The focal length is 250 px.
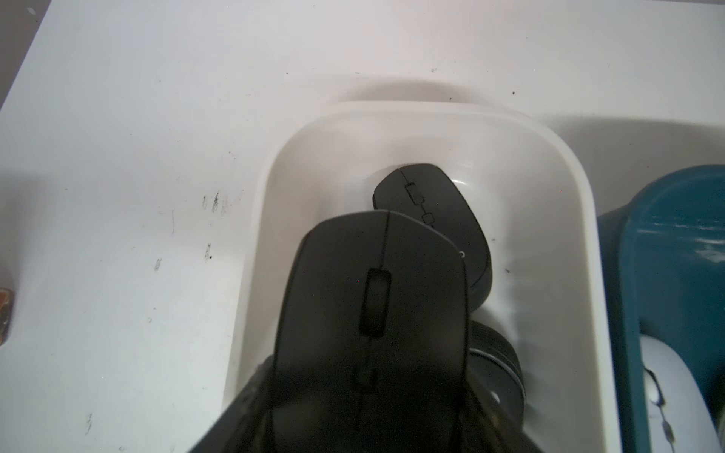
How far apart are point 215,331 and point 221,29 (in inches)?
9.95

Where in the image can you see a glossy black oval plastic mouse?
(372, 299)

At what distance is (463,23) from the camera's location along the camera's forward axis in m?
0.22

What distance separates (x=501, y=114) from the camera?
13.2 cm

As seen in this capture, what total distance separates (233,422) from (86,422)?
214 millimetres

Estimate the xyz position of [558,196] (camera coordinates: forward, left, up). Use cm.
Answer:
(12.7, -9.9, 1.2)

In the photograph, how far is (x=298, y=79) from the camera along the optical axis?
22.3 centimetres

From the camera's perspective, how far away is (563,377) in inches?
4.73

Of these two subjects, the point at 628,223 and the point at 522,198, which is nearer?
the point at 628,223

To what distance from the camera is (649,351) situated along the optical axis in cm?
14.2

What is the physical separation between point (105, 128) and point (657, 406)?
42.9 centimetres

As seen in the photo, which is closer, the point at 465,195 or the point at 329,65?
the point at 465,195

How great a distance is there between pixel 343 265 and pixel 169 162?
0.22m

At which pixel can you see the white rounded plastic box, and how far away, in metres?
(565, 219), 0.124 metres

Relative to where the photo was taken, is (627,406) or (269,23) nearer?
(627,406)

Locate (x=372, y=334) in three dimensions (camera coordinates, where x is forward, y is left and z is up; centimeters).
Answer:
(6.9, -0.3, -2.9)

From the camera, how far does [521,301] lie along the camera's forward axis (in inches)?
6.02

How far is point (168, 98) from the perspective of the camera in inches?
9.01

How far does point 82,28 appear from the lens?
0.25 m
